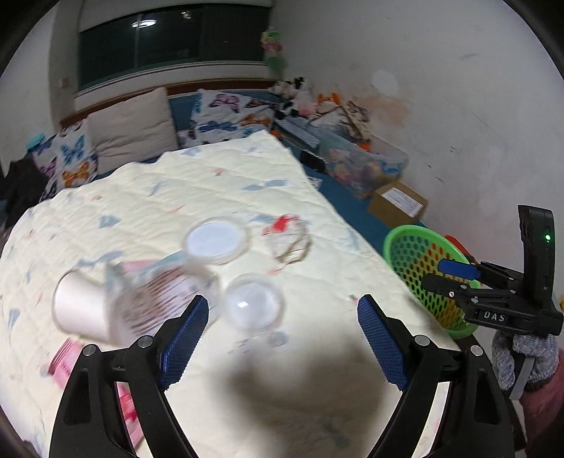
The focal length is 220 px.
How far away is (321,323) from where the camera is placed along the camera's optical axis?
22.0 centimetres

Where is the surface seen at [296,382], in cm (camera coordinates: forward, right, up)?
(17.1, 1.4, -13.3)

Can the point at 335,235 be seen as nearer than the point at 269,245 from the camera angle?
No

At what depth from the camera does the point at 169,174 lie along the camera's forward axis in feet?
1.322

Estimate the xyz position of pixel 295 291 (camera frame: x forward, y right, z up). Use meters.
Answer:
(0.245, 0.016, -0.060)

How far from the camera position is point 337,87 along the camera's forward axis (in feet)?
3.806

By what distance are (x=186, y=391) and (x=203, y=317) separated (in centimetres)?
11.8

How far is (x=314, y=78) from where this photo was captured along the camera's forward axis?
1.301 m

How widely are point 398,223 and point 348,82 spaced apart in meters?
0.970

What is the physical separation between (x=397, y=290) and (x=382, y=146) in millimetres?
1041

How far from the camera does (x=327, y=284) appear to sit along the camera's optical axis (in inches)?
10.14

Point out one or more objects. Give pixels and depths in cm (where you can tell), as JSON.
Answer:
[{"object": "tipped clear printed cup", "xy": [123, 303]}, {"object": "flat white lid", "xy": [215, 241], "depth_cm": 28.5}, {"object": "pink packet", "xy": [67, 363]}, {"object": "clear dome lid", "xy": [254, 305]}, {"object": "cream quilt", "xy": [317, 197], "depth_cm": 38.7}, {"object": "crumpled wrapper", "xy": [287, 238], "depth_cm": 25.2}]

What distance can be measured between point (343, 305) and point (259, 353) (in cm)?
11.0

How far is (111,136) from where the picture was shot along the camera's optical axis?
960mm

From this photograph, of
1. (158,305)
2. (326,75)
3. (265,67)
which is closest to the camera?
(158,305)

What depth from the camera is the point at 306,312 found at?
0.228m

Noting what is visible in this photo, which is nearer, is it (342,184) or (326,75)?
(342,184)

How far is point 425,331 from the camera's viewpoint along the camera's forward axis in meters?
0.214
